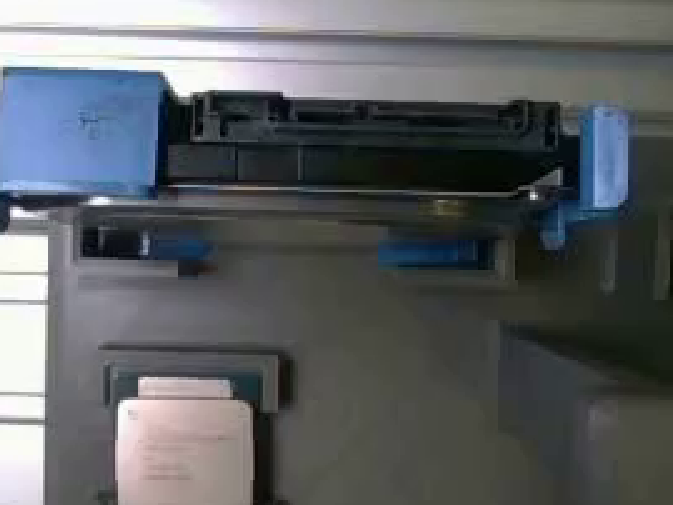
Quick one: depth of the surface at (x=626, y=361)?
12.2 in from the camera.

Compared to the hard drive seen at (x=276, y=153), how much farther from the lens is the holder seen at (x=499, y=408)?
About 5.7 in further away.

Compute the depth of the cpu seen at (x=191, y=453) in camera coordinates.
It's about 11.6 in away.

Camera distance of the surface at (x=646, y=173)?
It's 12.4 in away.

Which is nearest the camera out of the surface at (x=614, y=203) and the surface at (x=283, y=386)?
It's the surface at (x=614, y=203).

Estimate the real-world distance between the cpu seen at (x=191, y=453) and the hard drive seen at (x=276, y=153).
Close to 6.2 in.

